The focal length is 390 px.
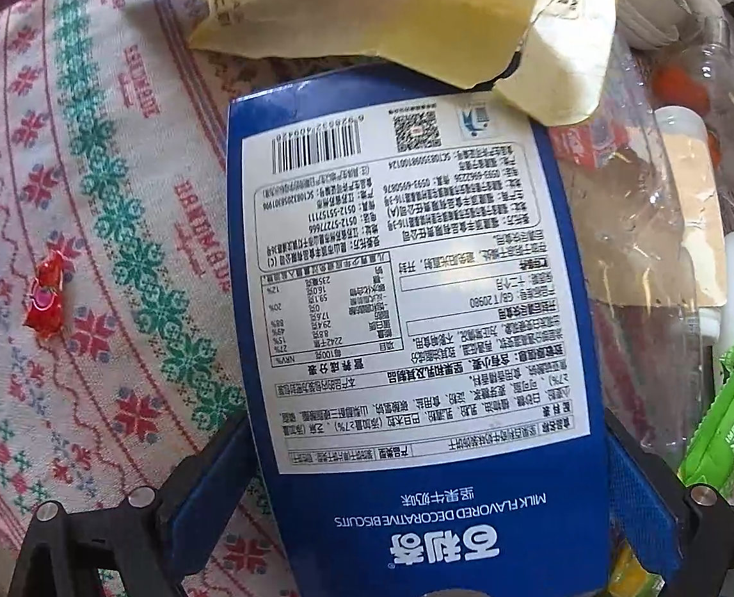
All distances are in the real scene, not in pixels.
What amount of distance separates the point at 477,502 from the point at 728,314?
9.68 inches

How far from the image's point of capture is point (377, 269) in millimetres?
90

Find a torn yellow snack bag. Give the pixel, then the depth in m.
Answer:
[388,0], 0.082 m

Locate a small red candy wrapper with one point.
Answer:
[44,298]

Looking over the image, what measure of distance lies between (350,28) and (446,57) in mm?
29

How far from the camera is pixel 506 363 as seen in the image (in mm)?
82

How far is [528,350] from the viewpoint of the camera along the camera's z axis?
0.268ft

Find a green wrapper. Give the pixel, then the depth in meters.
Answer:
[733, 410], 0.101 meters

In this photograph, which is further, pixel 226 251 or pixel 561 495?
pixel 226 251

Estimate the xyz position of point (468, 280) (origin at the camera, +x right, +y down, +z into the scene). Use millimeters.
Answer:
(23, -4, 86)

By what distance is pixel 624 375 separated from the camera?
170mm

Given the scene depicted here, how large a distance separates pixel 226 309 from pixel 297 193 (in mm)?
44

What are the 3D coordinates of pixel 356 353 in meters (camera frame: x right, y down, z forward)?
(-0.003, 0.013, 0.089)

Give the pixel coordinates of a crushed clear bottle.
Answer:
(631, 198)

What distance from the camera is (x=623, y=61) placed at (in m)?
0.129

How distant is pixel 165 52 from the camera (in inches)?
4.62

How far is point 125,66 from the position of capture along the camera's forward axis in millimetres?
111

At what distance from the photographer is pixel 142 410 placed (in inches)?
4.03

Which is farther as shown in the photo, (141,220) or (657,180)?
(657,180)

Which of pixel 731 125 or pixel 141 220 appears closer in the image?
pixel 141 220

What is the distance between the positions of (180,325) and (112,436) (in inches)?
1.65

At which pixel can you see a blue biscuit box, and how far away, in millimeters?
[407, 301], 88 millimeters
